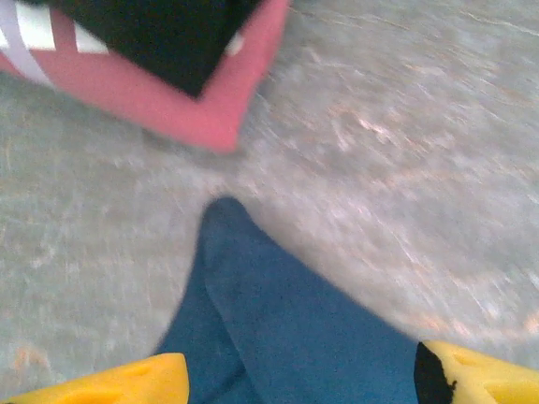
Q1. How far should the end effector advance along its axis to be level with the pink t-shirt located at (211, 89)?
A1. Approx. 8.7 cm.

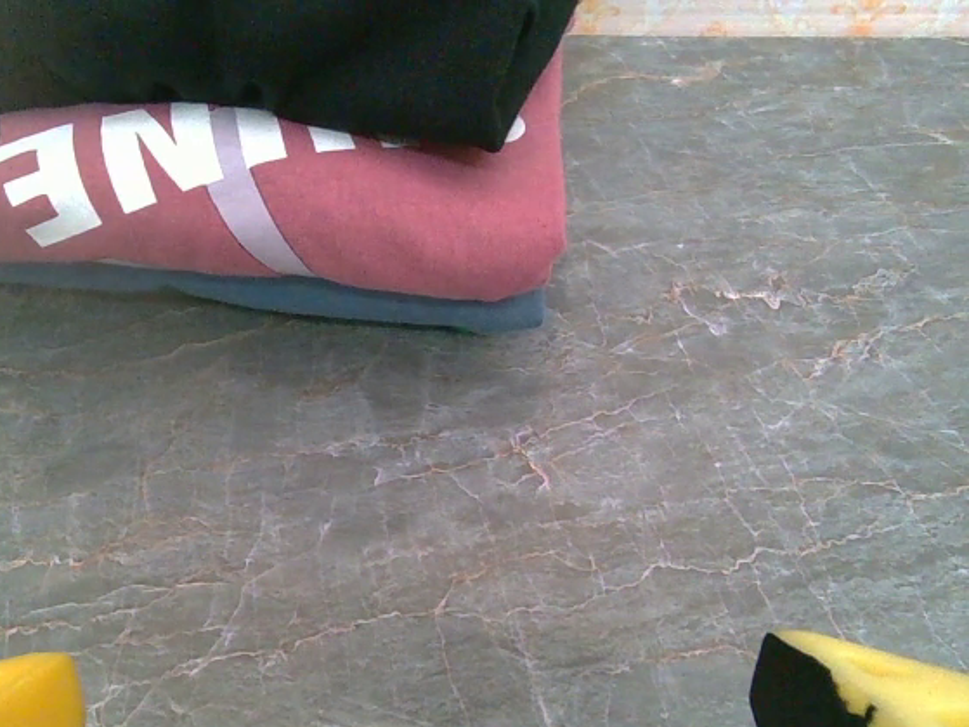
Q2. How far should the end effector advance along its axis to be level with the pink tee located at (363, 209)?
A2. Approx. 10.6 cm.

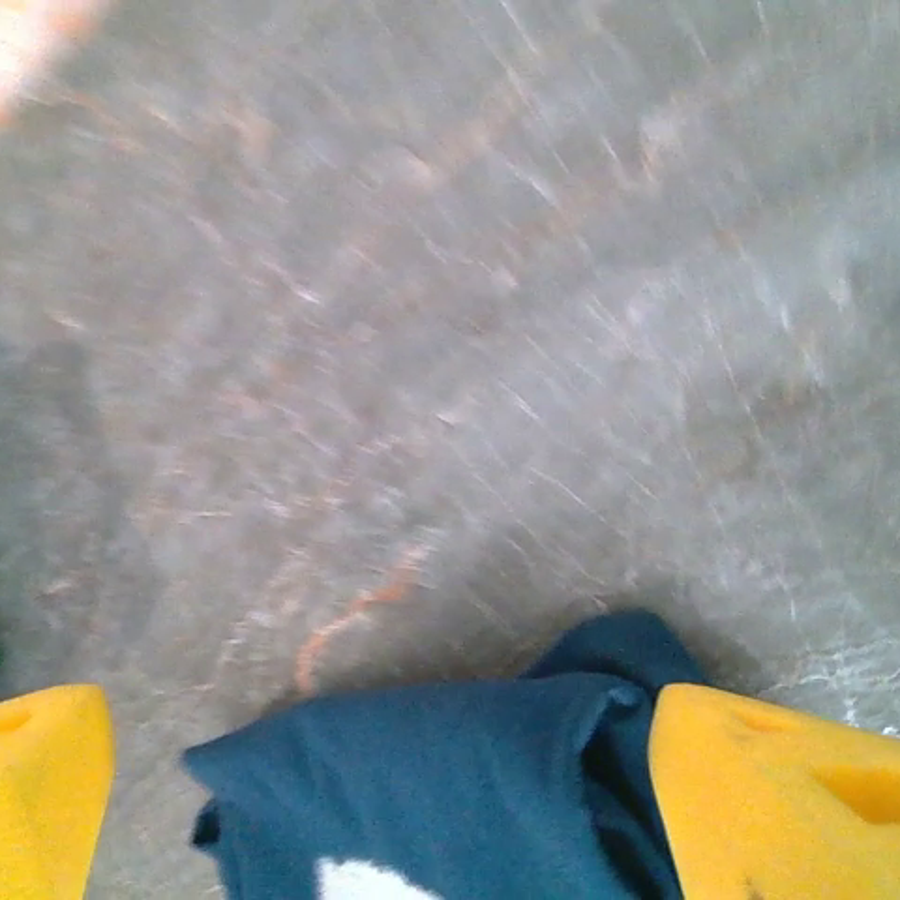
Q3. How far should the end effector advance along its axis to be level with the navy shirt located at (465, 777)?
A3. Approx. 6.5 cm.

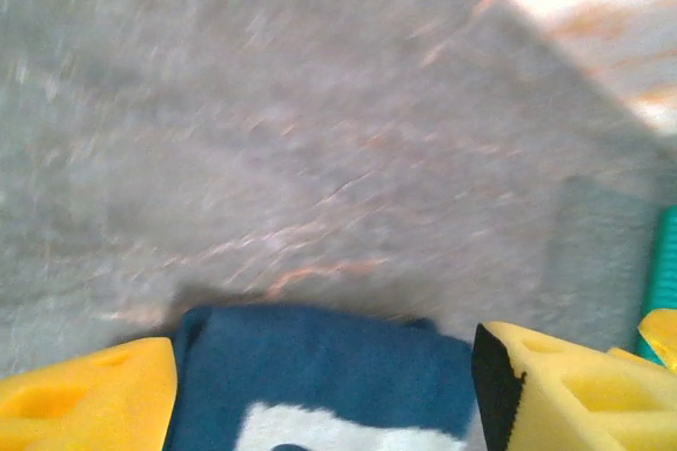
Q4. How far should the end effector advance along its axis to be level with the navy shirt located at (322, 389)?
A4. Approx. 11.8 cm.

